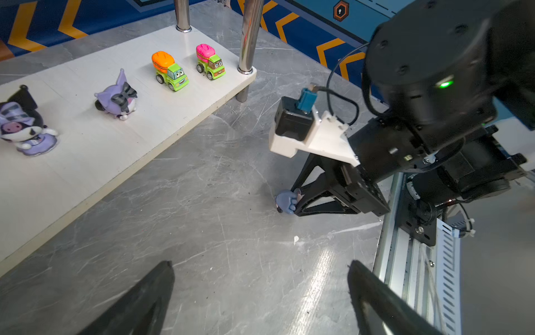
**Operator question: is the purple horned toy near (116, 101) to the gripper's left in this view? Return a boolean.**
True

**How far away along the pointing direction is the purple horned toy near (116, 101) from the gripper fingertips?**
16.4 cm.

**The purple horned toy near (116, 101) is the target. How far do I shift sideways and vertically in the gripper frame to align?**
Left by 17.0 cm, up by 5.0 cm.

